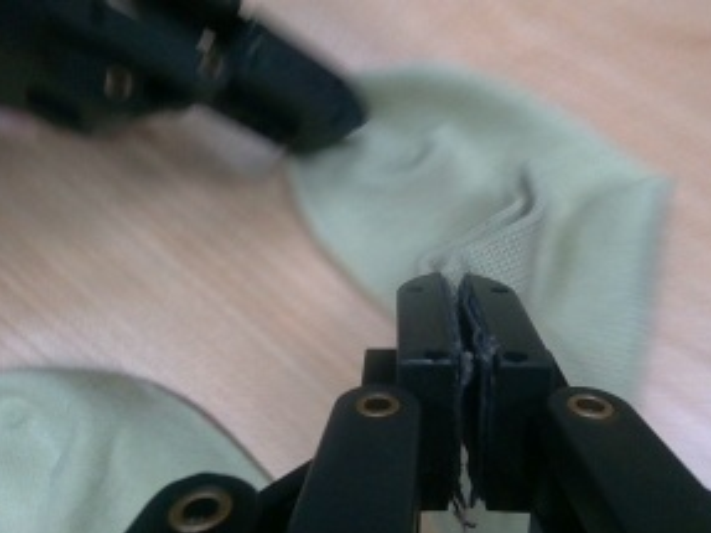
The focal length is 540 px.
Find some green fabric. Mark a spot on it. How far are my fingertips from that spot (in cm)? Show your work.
Where the fingertips would meet: at (440, 328), depth: about 11.2 cm
Green fabric: at (476, 187), depth: about 15.8 cm
Forward = object depth - fingertip depth = 15.8 - 11.2 = 4.6 cm
Right of the fingertips: about 1.4 cm
Down from the fingertips: about -3.9 cm
Distance = sqrt(forward^2 + right^2 + down^2) = sqrt(4.6^2 + 1.4^2 + (-3.9)^2) = 6.2 cm
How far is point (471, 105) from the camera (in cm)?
16.1
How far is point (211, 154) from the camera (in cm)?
16.6
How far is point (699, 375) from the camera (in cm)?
14.4
